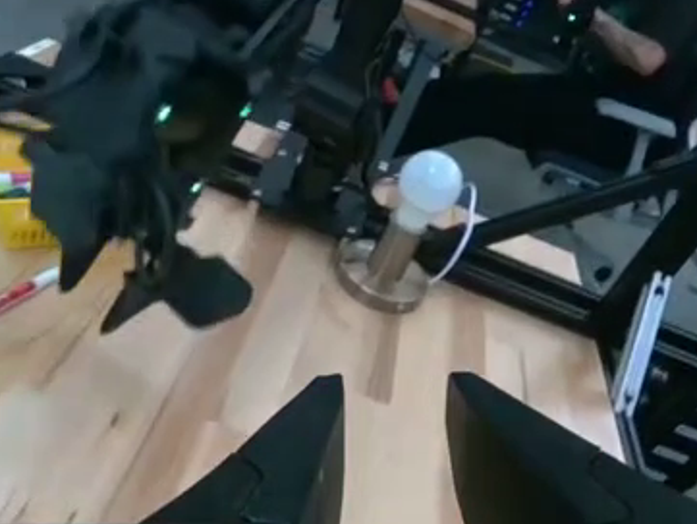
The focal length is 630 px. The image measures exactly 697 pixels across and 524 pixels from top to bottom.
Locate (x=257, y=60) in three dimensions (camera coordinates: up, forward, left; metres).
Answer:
(0.115, 0.365, 0.052)

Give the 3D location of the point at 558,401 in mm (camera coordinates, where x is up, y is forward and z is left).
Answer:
(-135, 603, -205)

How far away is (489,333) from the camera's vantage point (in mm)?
650

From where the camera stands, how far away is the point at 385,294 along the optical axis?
0.614m

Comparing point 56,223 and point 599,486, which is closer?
point 599,486

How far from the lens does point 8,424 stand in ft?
1.274

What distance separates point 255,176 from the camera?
700mm

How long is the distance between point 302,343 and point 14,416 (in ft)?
0.755

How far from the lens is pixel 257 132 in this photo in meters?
0.815

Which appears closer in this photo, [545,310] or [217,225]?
[217,225]

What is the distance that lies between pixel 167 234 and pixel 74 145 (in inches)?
3.04

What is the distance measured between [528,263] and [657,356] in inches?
7.13

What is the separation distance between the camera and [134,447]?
0.407 metres

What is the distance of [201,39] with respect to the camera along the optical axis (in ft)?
1.158

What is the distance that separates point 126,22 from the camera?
33.0 cm

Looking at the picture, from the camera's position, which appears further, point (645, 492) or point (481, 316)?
point (481, 316)

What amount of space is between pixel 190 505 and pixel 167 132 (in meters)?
0.328

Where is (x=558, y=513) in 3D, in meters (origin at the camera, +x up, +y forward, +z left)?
(-0.026, 0.064, -0.022)

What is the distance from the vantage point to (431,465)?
48.3 cm

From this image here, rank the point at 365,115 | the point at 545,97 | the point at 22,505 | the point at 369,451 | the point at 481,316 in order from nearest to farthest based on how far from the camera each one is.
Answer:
the point at 22,505, the point at 369,451, the point at 365,115, the point at 481,316, the point at 545,97

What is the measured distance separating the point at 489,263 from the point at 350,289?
0.192 m

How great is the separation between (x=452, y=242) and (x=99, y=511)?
430mm

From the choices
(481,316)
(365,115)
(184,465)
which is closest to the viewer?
(184,465)
